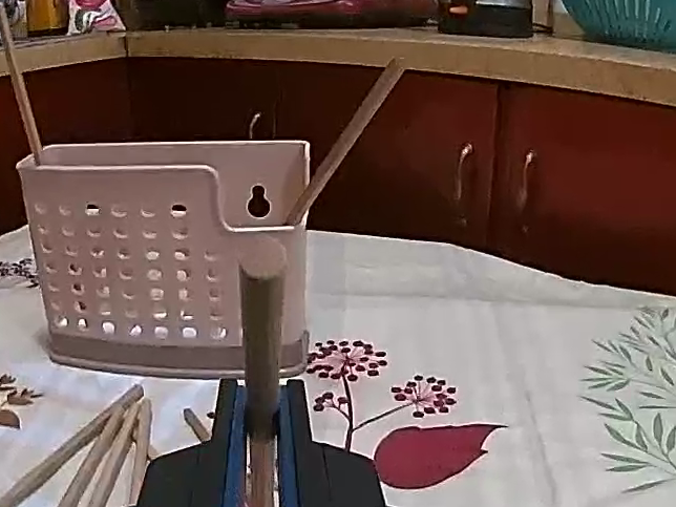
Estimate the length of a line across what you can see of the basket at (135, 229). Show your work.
True size ≈ 15.8 cm
Edges: (162, 143), (166, 376)
Size in pixels = √((166 - 162)² + (376 - 143)²) = 233 px
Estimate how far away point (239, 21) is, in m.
1.119
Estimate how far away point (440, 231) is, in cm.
81.0
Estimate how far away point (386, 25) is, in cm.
105.2
